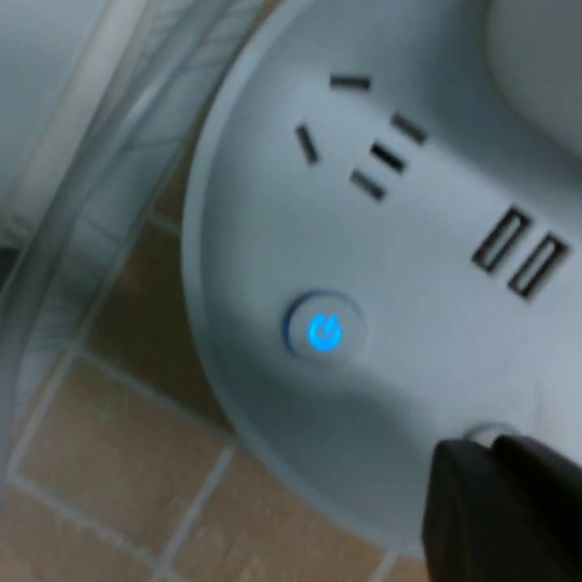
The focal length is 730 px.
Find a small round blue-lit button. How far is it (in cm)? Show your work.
Pixel: (325, 328)
Opposite edges: (285, 327), (365, 327)
Span in the image = 365 - 285 = 80 px
Physical span ≈ 1.6 cm
Distance from the camera = focal length · physical span / span in the image = 730 · 1.6 / 80 = 14.6 cm
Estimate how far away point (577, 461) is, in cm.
14.9
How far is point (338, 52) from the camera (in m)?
0.14
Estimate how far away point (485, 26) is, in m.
0.14
